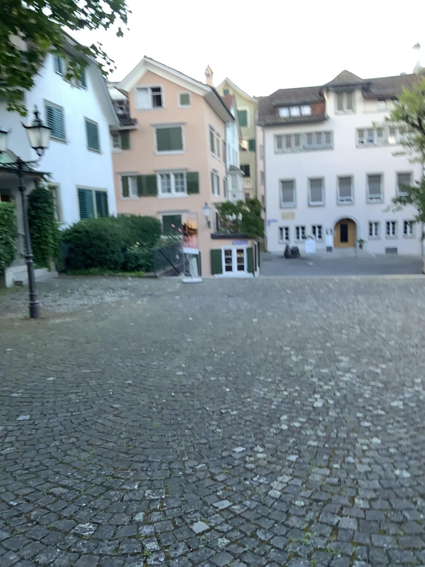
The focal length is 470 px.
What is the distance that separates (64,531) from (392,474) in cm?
180

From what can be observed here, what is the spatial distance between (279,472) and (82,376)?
8.94 ft

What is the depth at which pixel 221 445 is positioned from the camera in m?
3.18

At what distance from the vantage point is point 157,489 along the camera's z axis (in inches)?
103

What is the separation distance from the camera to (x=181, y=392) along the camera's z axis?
4.34 meters

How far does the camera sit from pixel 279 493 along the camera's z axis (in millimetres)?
2516

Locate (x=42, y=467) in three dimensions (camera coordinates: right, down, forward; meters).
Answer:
(-1.05, 1.17, 2.92)

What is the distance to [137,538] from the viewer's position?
2199mm

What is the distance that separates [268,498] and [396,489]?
2.32ft

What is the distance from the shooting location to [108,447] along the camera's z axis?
3199 mm

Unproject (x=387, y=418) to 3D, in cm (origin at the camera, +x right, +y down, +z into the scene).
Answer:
(133, 107, 358)

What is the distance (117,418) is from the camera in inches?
147

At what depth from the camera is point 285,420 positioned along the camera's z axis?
356 centimetres

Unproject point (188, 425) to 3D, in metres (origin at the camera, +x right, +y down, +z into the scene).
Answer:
(-0.17, 1.10, 3.54)

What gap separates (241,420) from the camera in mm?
3592
